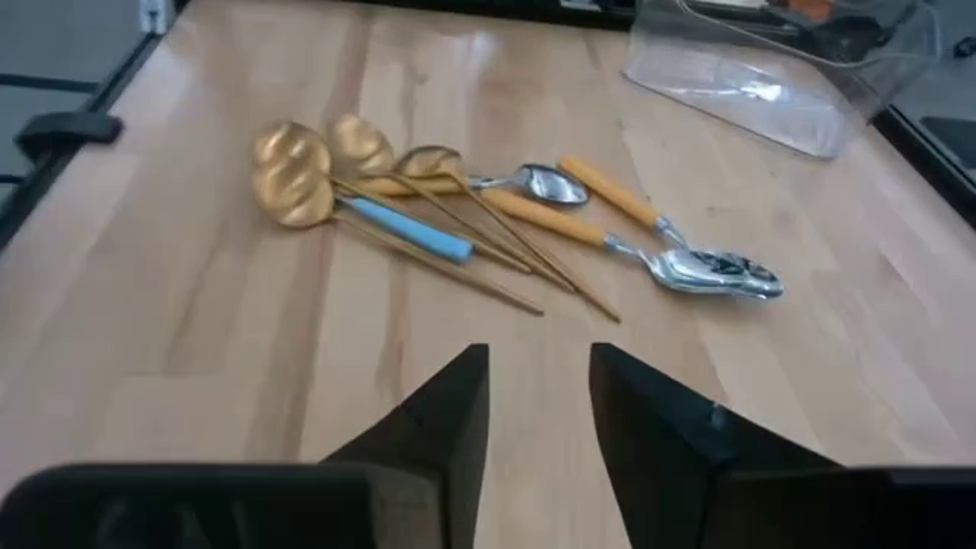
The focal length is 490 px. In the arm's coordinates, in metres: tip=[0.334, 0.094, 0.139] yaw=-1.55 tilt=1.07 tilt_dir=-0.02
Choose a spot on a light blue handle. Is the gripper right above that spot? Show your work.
Light blue handle: at (432, 238)
Spot straight below the gripper: (487, 530)
Offset right in the image ≈ -0.038 m
Offset up in the image ≈ 0.170 m
Image right, in the arm's axes = (cos(yaw), sin(yaw)) = (cos(-1.55), sin(-1.55)) = (0.021, -1.000)
Image up, in the arm's axes = (-sin(yaw), cos(yaw)) = (1.000, 0.021)
Move = offset right × image right + offset up × image up = -0.038 × (0.021, -1.000) + 0.170 × (1.000, 0.021) = (0.169, 0.042) m
Target = tip + move = (0.334, 0.094) + (0.169, 0.042) = (0.503, 0.136) m
Length of the move = √(0.169² + 0.042²) = 0.174 m
Lined up (within 0.02 m)? 0.174 ≥ 0.02, so no
